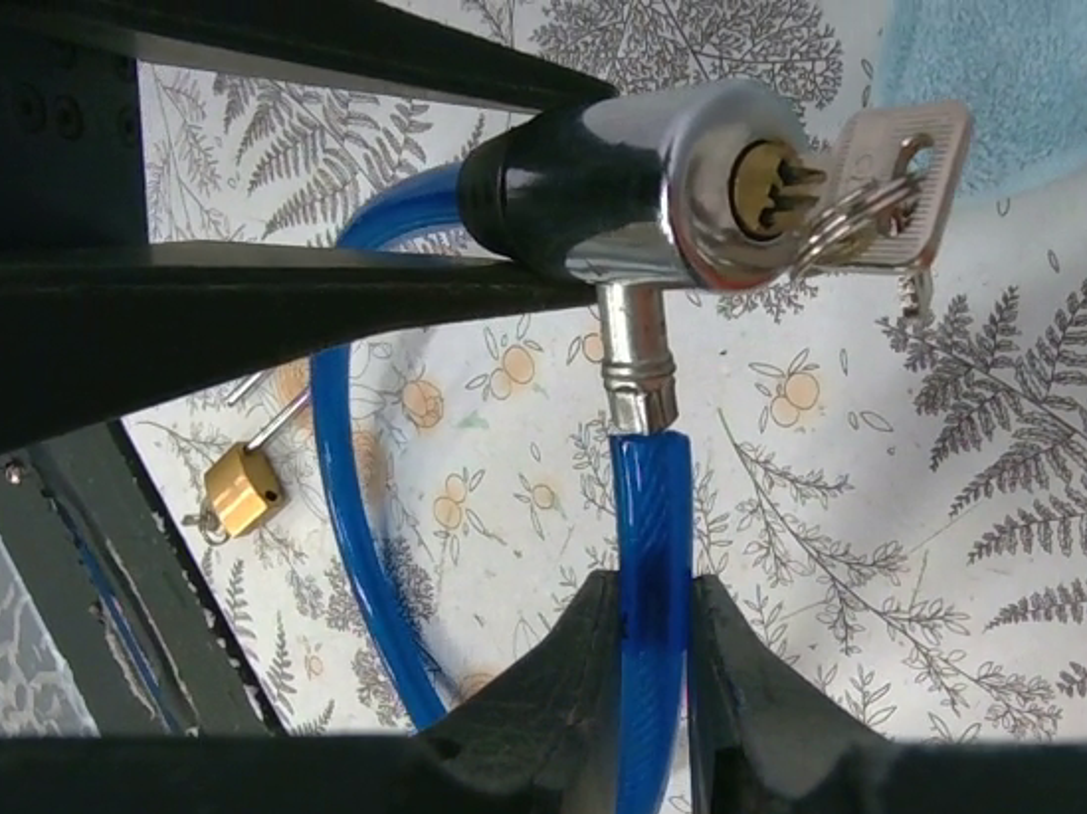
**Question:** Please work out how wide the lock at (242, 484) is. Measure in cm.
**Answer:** Around 3.2 cm.

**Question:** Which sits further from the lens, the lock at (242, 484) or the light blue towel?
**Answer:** The lock.

